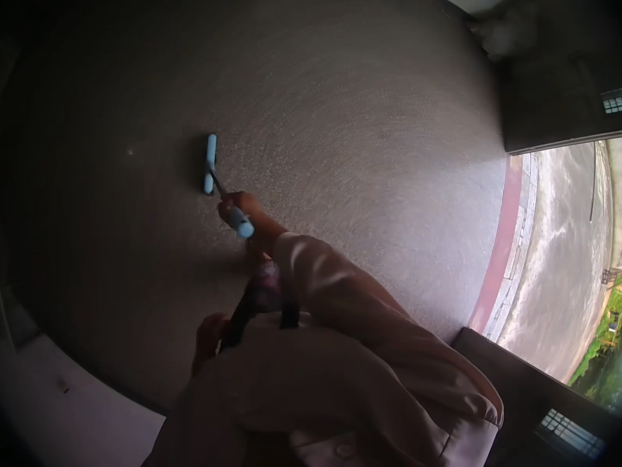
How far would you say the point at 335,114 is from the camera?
4.144 ft

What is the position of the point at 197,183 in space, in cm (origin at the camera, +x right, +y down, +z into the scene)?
(-63.8, -27.2, 120.8)

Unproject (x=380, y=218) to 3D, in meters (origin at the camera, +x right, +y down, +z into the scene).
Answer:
(0.404, -0.085, 1.346)

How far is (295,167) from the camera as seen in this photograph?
1264mm

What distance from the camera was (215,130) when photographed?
1.20 meters

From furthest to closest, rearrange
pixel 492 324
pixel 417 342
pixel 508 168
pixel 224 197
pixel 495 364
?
pixel 492 324 > pixel 508 168 > pixel 495 364 > pixel 224 197 > pixel 417 342

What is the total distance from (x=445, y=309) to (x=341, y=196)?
44.40 inches

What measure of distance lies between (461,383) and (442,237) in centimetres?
147.6

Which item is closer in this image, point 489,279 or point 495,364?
point 495,364

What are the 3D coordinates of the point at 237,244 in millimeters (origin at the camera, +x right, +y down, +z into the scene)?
(-396, 62, 1256)

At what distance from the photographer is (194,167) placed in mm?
1201

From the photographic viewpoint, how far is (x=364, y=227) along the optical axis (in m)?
1.34

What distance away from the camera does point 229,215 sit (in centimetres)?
45.9

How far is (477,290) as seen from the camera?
1.54 m

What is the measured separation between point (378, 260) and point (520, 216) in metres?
1.57

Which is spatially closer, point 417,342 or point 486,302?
point 417,342

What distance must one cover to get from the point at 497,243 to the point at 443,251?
2.122 feet

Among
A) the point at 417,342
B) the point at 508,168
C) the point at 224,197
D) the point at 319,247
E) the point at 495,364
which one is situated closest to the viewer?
the point at 417,342

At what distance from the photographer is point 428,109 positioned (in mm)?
1325

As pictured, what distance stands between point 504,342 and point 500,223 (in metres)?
1.52

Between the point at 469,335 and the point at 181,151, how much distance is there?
2.43 metres

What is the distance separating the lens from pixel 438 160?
4.503 feet
